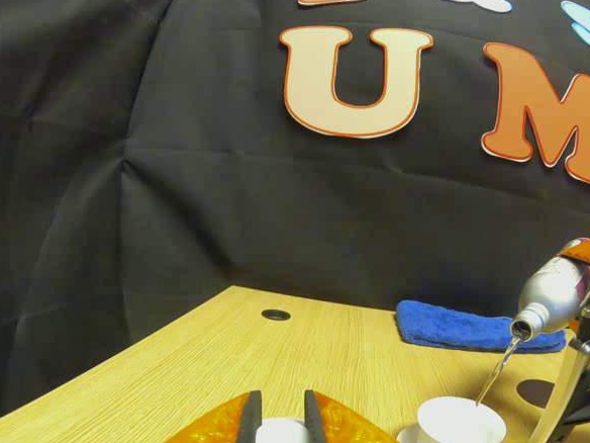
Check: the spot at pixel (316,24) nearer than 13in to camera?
Nope.
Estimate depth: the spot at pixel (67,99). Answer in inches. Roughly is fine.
17in.
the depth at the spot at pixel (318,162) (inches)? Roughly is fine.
26in.
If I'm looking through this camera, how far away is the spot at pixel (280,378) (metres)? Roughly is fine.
0.35m.
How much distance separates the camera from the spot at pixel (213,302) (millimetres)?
615mm.
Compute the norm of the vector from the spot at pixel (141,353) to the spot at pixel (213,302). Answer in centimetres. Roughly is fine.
28cm.
